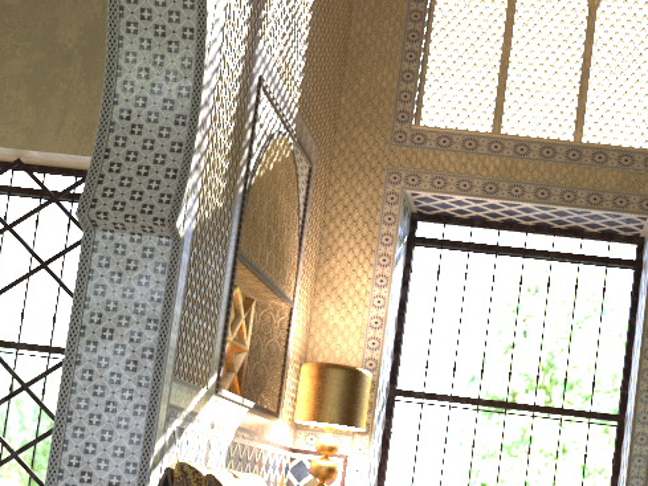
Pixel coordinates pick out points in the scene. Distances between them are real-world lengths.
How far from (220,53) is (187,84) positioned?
55 cm

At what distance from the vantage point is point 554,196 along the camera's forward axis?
13077 mm

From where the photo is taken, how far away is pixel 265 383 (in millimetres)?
11786

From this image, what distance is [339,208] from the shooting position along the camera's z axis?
13446mm

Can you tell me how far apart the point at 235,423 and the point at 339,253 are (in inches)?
138

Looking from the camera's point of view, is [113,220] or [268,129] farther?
[268,129]

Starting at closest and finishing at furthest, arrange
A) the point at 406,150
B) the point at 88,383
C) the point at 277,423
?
the point at 88,383 → the point at 277,423 → the point at 406,150

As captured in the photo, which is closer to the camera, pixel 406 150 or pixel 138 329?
pixel 138 329

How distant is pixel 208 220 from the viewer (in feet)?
29.6

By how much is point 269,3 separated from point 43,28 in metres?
5.08

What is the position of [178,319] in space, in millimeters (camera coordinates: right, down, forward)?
(-1023, 550, 8460)

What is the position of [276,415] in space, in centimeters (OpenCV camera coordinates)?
(-49, 172, 1179)

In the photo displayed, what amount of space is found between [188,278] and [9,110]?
651 centimetres

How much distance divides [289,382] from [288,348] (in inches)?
18.9

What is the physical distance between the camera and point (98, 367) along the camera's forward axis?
822cm

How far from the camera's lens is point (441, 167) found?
43.9 feet

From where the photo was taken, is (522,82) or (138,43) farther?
(522,82)

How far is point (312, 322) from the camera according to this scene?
13189mm

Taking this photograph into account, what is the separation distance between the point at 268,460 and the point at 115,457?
3.83 metres

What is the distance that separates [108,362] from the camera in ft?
27.0

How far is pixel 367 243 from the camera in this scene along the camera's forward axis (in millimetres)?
13303

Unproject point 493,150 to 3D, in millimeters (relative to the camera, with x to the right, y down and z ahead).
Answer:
(1904, -1039, 13308)

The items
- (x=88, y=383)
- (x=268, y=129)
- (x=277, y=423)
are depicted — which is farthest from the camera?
(x=277, y=423)
